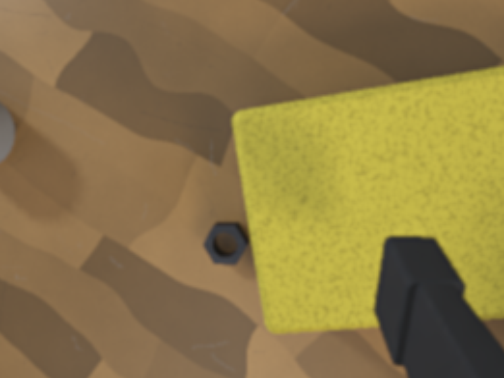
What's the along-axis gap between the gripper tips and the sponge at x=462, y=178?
~2.6 centimetres.
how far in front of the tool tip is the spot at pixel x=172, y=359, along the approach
~4.7 centimetres.
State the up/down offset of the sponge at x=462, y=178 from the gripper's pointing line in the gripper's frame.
Up by 0.9 centimetres.
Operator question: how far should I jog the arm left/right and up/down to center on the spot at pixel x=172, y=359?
Left by 0.8 centimetres, down by 7.3 centimetres.
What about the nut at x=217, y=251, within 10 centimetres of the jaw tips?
Yes.
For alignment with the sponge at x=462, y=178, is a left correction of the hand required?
No.
